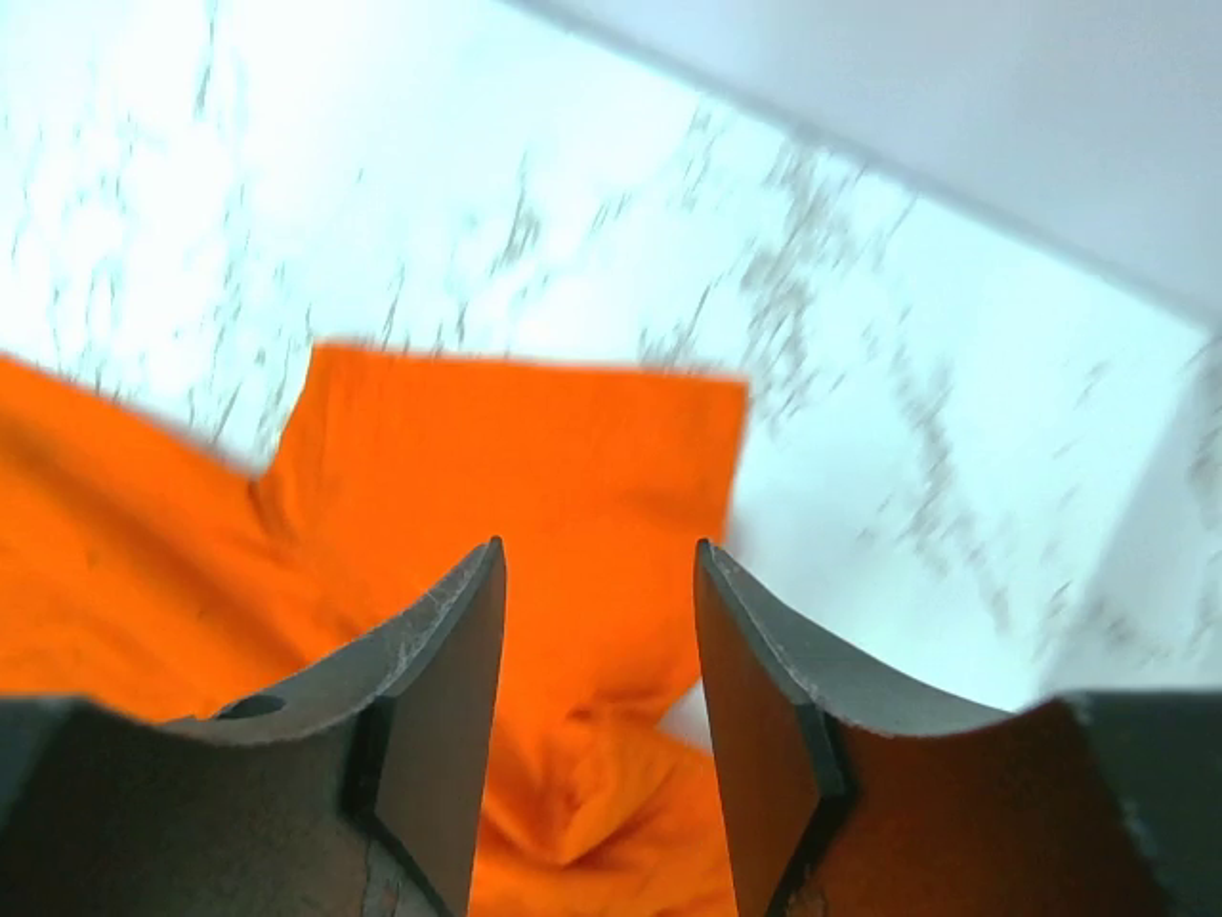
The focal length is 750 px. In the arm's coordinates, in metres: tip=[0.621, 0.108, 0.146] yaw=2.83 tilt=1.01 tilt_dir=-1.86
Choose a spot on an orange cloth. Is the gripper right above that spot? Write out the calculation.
Orange cloth: at (172, 583)
Spot straight below the gripper: (615, 568)
Error right in the image ~ -0.169 m
Error up in the image ~ -0.005 m
Image right, in the arm's axes = (cos(yaw), sin(yaw)) = (cos(2.83), sin(2.83)) = (-0.952, 0.307)
Image up, in the arm's axes = (-sin(yaw), cos(yaw)) = (-0.307, -0.952)
Move = error right * image right + error up * image up = -0.169 * (-0.952, 0.307) + (-0.005) * (-0.307, -0.952) = (0.162, -0.047) m
Target = tip + move = (0.621, 0.108) + (0.162, -0.047) = (0.783, 0.061) m
Distance to move = sqrt(0.162**2 + (-0.047)**2) = 0.169 m
Lined up (within 0.02 m)? 0.169 >= 0.02, so no
